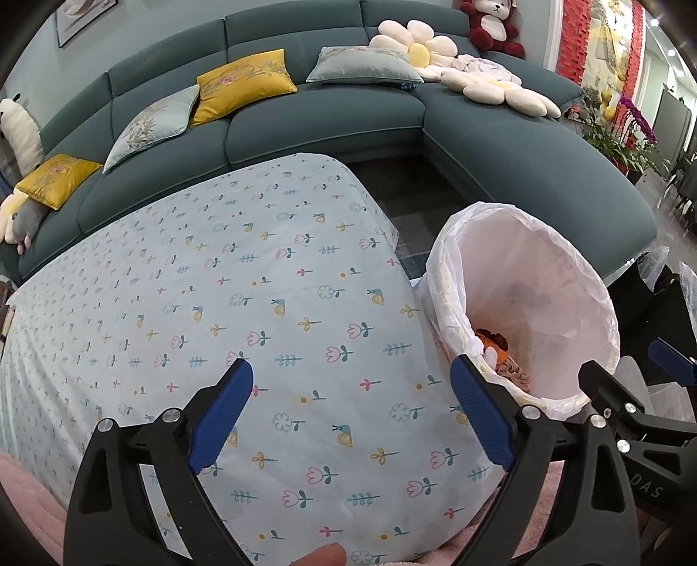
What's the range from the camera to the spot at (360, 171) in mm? ~1169 mm
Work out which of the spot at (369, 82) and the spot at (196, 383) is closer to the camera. The spot at (196, 383)
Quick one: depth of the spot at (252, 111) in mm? ~763 mm
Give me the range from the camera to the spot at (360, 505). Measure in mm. ~154 mm
